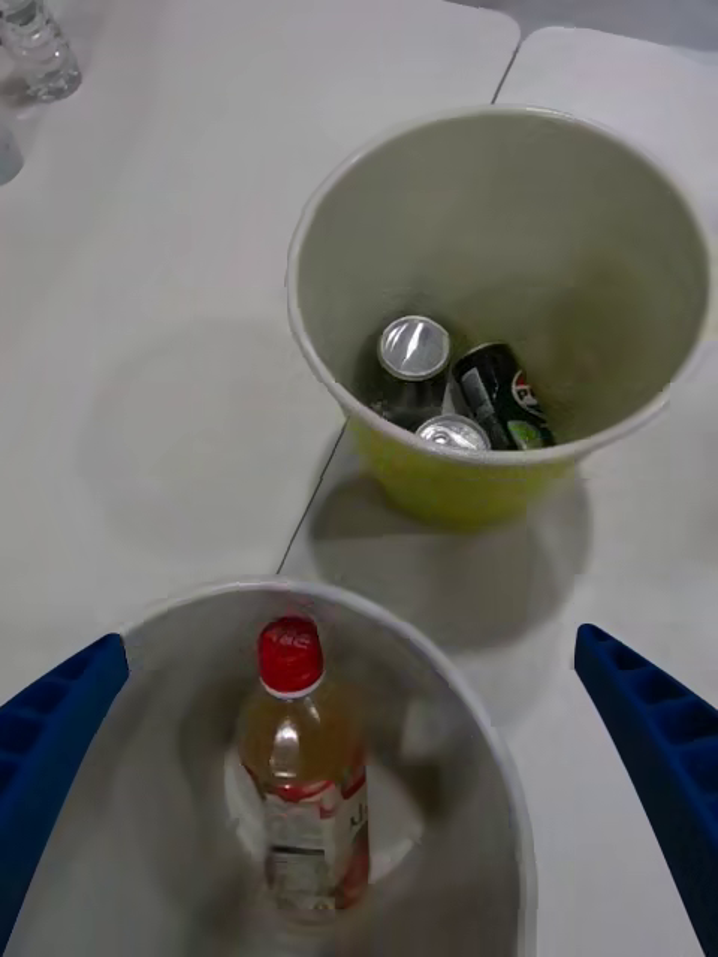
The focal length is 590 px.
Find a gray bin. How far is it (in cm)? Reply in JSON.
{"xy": [477, 748], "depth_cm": 24.6}
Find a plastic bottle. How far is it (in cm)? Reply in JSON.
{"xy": [307, 778], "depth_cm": 29.7}
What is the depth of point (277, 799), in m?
0.302
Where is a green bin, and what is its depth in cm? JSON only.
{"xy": [450, 488], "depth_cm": 33.3}
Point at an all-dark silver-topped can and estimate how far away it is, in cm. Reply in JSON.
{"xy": [410, 352], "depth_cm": 42.0}
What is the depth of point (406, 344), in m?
0.422
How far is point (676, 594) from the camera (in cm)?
44.8
